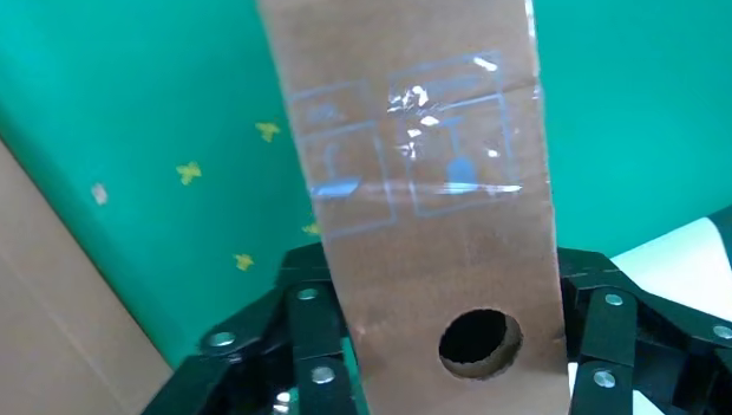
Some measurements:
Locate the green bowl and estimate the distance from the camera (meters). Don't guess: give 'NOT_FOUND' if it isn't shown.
NOT_FOUND
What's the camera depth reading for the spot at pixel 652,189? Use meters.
0.386 m
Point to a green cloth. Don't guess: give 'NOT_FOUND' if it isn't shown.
132,72
